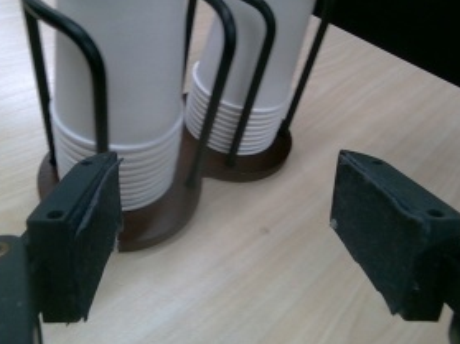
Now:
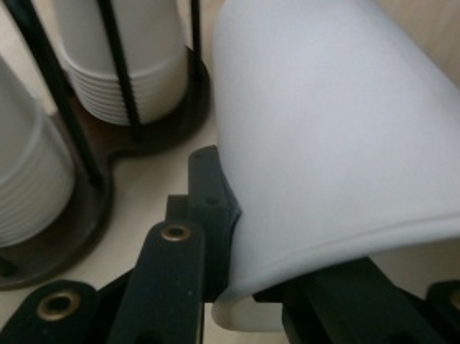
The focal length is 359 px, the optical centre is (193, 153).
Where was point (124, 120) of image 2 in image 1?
[225, 148]
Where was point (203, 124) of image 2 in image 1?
[279, 173]
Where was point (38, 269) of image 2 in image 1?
[130, 237]
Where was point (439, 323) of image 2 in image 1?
on the gripper
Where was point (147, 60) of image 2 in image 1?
[264, 101]
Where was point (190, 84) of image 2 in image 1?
[276, 139]
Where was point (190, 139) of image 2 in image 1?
[267, 180]
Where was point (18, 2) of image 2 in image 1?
[229, 21]
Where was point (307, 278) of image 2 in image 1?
on the gripper
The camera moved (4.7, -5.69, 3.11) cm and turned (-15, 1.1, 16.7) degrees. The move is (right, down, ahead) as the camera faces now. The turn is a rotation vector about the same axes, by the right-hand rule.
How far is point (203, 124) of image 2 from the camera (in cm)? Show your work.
Same point in image 1: (279, 173)
Lens distortion: small
Without the rotation = (279, 173) rotated by (15, -1.1, -16.7) degrees = (262, 54)
Shift in y = 54 - 124 = -70 px
Pixels from centre = 54 - 153 = -99 px
Depth = (focal length · move down - pixels from centre · move ahead) / shift = (359 · (-5.69) - (-99) · 3.11) / (-70) = (-2042.71 - (-307.89)) / (-70) = -1734.82 / (-70) = 24.8 cm
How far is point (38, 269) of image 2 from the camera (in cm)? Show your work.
Same point in image 1: (130, 237)
Lens distortion: small
Without the rotation = (130, 237) rotated by (15, -1.1, -16.7) degrees = (138, 158)
Shift in y = 158 - 269 = -111 px
Pixels from centre = 158 - 153 = 5 px
Depth = (focal length · move down - pixels from centre · move ahead) / shift = (359 · (-5.69) - 5 · 3.11) / (-111) = (-2042.71 - 15.55) / (-111) = -2058.26 / (-111) = 18.5 cm
